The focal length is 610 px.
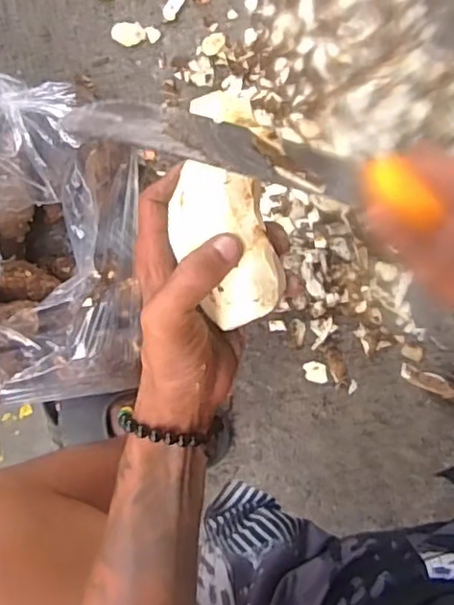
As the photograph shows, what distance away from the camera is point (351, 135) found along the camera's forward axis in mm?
772

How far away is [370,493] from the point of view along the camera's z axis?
2.597ft

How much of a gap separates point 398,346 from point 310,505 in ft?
0.747

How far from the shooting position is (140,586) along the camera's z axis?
0.350 meters

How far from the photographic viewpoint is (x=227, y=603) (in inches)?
17.29

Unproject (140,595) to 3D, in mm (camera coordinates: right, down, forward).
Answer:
(-45, 155, 349)

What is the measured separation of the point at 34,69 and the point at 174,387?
65.7cm

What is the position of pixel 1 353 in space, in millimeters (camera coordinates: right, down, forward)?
(-251, 54, 707)

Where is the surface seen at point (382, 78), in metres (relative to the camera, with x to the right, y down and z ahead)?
(0.209, -0.302, 0.784)

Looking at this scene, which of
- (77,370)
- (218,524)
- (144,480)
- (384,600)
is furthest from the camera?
(77,370)

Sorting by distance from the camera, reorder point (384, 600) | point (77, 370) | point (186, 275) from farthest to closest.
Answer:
point (77, 370)
point (384, 600)
point (186, 275)

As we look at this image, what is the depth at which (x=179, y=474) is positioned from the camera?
353mm

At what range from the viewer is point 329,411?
2.601ft

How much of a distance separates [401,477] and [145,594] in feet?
1.674

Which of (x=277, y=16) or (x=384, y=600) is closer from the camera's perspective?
(x=384, y=600)

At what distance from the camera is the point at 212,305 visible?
1.131 ft

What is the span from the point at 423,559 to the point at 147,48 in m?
0.677

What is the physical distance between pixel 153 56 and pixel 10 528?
2.041 feet

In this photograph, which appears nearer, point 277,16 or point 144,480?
point 144,480

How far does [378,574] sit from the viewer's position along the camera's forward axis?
43.8cm

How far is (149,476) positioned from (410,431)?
0.512m

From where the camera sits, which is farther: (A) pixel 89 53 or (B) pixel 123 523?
(A) pixel 89 53

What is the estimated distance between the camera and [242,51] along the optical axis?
78.3 centimetres
